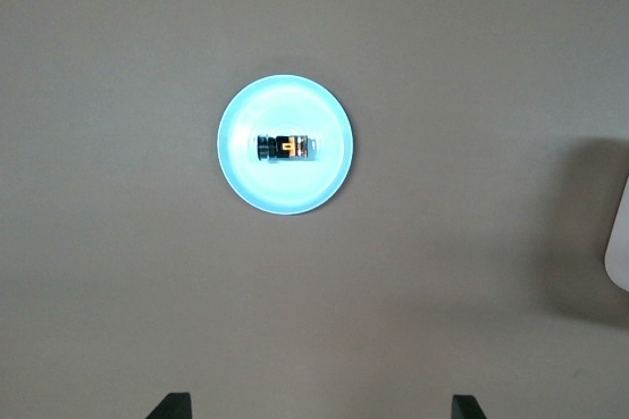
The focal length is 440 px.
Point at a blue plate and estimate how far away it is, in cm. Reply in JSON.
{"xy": [279, 105], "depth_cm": 59.4}
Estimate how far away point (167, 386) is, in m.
0.68
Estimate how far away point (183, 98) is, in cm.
60.3
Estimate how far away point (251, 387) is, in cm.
67.0
